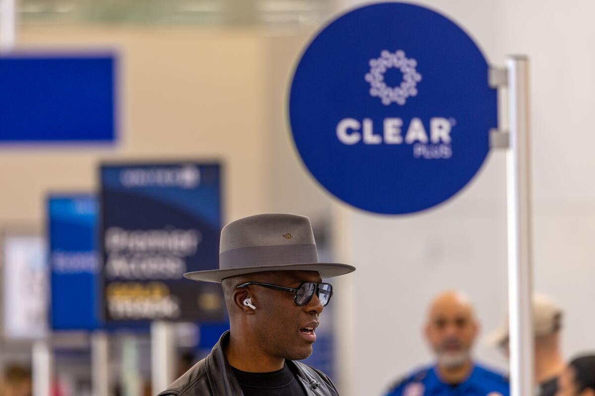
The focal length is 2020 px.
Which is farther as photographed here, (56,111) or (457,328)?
(56,111)

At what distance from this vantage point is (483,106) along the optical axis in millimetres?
4430

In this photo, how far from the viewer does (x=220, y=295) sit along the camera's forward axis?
10.2 metres

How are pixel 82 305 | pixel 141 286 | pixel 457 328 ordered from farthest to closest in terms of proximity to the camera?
1. pixel 82 305
2. pixel 141 286
3. pixel 457 328

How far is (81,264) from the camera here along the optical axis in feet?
44.8

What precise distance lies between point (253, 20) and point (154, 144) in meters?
2.10

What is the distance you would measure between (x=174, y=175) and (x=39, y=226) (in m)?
13.3

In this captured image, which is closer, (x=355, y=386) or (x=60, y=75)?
(x=60, y=75)

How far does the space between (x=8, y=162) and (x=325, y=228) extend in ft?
16.1

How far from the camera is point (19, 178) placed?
85.5 feet

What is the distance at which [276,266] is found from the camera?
3850 millimetres

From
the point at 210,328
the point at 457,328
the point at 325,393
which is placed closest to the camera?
the point at 325,393

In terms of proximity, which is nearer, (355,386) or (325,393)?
(325,393)

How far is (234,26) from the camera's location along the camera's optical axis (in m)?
27.0

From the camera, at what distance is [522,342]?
4129 mm

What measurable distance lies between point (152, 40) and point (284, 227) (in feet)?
73.6

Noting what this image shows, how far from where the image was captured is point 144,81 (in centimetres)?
2614

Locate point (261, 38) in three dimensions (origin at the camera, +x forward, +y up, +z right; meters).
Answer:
(26.80, 2.12, -0.48)

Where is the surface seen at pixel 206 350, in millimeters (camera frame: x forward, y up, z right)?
(21656, -1636, -982)

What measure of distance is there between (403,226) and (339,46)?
33.3ft

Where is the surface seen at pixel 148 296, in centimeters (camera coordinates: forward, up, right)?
(1052, -52, -78)

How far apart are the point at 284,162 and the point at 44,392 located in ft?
47.0

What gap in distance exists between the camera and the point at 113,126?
1077 cm
